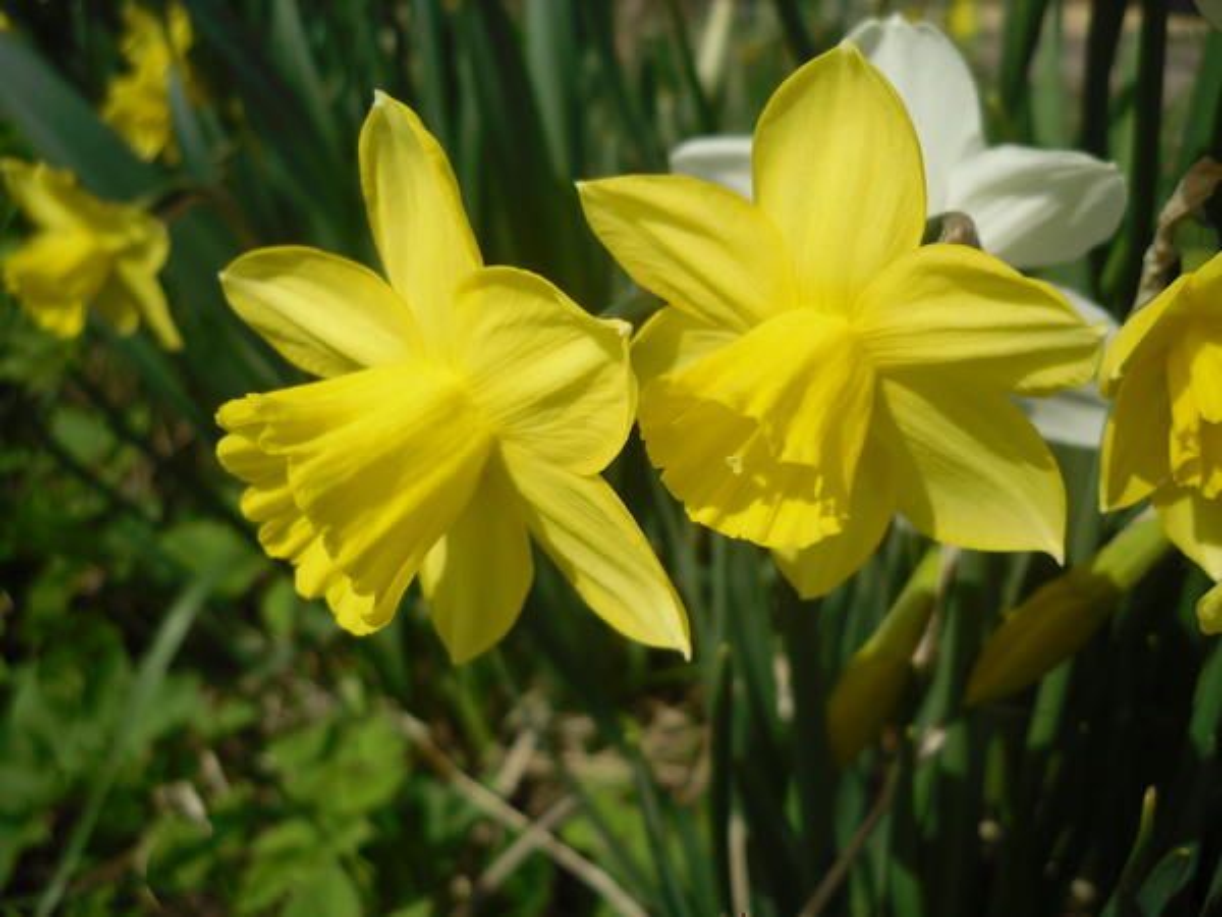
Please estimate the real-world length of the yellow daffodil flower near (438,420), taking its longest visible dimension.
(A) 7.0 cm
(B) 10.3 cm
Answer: (B)
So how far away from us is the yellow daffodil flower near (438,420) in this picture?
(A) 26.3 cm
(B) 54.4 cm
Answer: (A)
